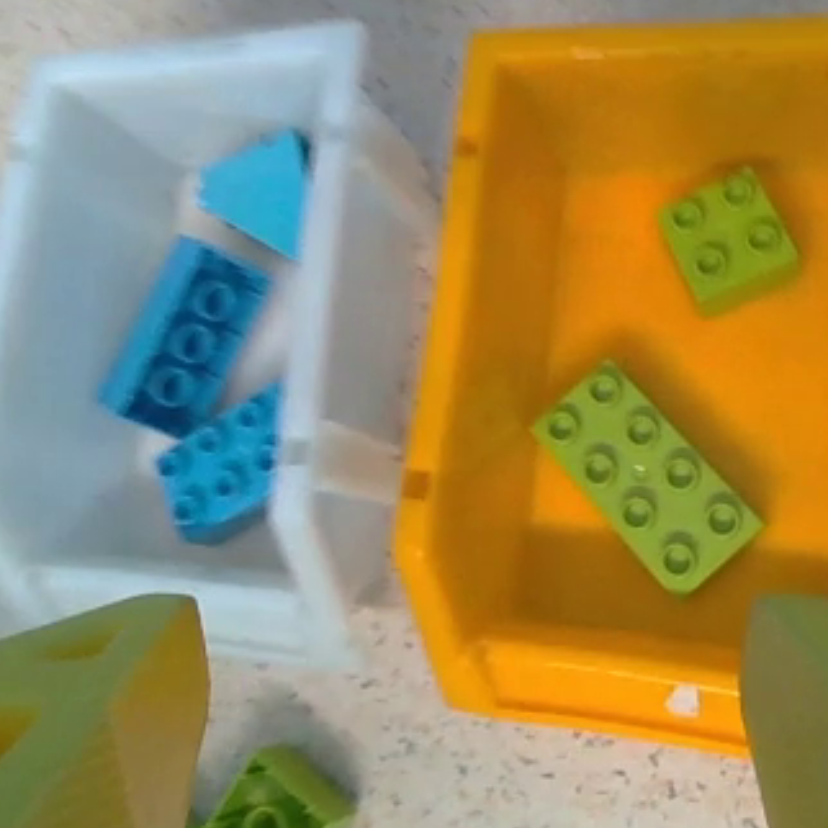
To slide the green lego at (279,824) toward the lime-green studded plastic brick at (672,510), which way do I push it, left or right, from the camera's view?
right
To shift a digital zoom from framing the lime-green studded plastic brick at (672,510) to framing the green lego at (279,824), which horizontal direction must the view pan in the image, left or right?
left
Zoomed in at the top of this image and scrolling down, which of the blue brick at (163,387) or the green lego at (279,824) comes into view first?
the blue brick
